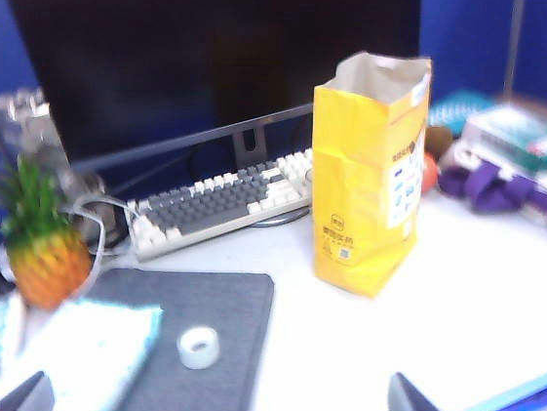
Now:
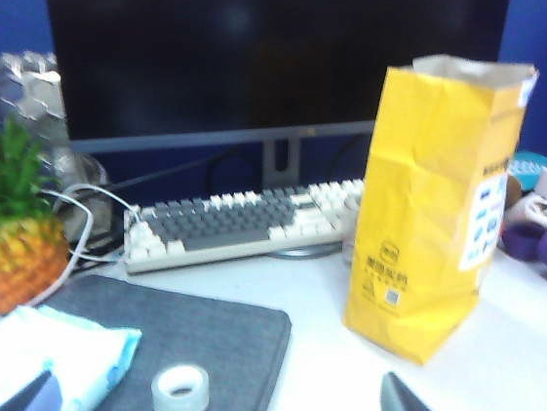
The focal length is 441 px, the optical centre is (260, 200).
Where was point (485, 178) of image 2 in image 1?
[395, 162]
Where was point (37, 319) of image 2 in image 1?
[80, 311]
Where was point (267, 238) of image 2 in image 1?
[247, 213]
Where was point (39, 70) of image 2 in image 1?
[30, 106]
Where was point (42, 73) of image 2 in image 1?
[34, 109]
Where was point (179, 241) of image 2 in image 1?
[175, 228]
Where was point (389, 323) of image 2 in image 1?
[345, 272]
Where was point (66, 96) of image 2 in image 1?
[59, 125]
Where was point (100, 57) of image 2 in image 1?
[83, 92]
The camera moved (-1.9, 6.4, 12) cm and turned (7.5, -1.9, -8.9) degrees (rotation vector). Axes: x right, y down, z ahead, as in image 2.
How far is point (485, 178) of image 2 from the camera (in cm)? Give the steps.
Same point in image 1: (395, 162)
Lens distortion: small
Corrected for the turn = (395, 162) rotated by (-7.5, 1.9, 8.9) degrees = (411, 242)
Parallax in x = 411 - 485 = -74 px
Pixels from centre = 411 - 260 = 151 px
Depth = (focal length * move right - pixels from centre * move ahead) / parallax = (441 * (-1.9) - 151 * 12) / (-74) = (-837.9 - 1812) / (-74) = -2649.9 / (-74) = 35.8 cm
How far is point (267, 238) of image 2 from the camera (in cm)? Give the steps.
Same point in image 1: (247, 213)
Lens distortion: small
Corrected for the turn = (247, 213) rotated by (-7.5, 1.9, 8.9) degrees = (255, 270)
Parallax in y = 270 - 238 = 32 px
Pixels from centre = 270 - 200 = 70 px
Depth = (focal length * move down - pixels from centre * move ahead) / parallax = (441 * 6.4 - 70 * 12) / 32 = (2822.4 - 840) / 32 = 1982.4 / 32 = 62.0 cm
